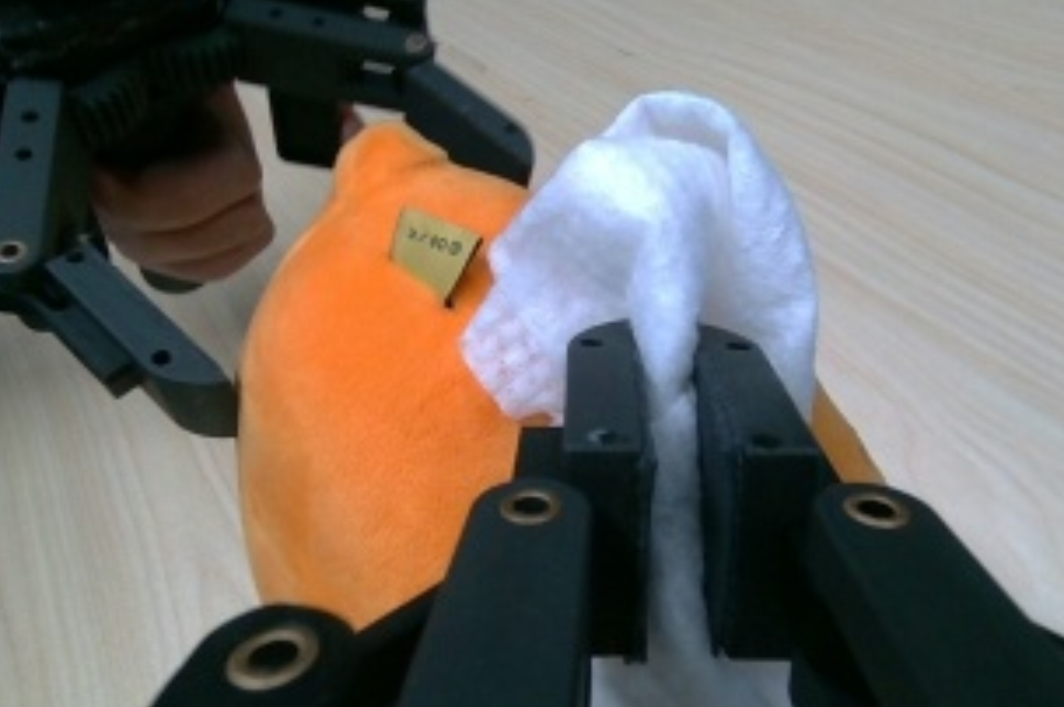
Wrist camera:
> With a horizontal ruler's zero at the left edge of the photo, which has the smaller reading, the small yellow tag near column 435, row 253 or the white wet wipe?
the small yellow tag
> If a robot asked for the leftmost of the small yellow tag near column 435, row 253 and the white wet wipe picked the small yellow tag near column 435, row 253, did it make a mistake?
no
